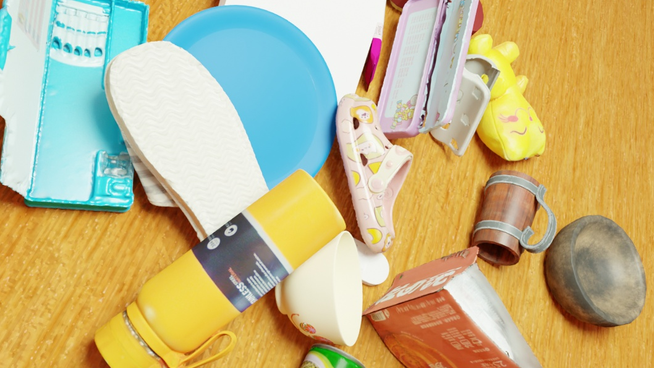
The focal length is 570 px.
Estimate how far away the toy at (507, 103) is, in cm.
85.7
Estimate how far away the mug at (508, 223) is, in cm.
77.4
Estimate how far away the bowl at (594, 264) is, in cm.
84.3
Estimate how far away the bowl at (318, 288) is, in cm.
60.0
